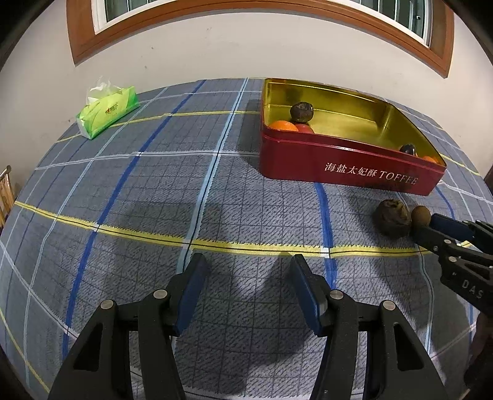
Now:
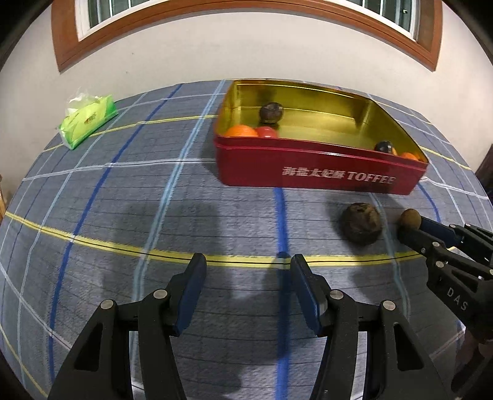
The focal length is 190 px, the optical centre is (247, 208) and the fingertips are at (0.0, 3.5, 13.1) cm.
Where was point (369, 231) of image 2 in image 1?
[402, 225]
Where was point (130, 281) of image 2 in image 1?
[170, 273]
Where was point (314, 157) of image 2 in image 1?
[351, 154]
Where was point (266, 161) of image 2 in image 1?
[310, 156]
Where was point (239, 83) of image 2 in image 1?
[270, 82]
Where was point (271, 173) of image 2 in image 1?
[314, 167]
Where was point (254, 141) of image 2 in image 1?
[299, 136]
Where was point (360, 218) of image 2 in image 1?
[393, 213]
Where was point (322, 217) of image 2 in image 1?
[358, 211]
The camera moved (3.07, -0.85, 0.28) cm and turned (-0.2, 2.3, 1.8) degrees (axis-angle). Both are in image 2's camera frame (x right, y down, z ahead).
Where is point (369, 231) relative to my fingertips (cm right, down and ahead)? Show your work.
Same point in image 1: (402, 225)
Lens distortion: too large to triangulate
Estimated depth ≈ 11.9 cm
Right of the camera ≈ 9.1 cm
Down from the camera ≈ 1.8 cm
From the fingertips = (right, down, depth) − fingertips = (9.1, 1.8, 11.9) − (0.0, 3.5, 13.1) = (9.1, -1.7, -1.2) cm
Between the fingers? no
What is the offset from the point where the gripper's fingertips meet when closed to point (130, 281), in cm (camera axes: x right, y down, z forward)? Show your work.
Same point in image 1: (170, 273)
Lens distortion: too large to triangulate
Estimated depth ≈ 11.6 cm
Right of the camera ≈ -8.9 cm
Down from the camera ≈ 5.6 cm
From the fingertips = (right, down, depth) − fingertips = (-8.9, 5.6, 11.6) − (0.0, 3.5, 13.1) = (-8.9, 2.1, -1.5) cm
Between the fingers? no
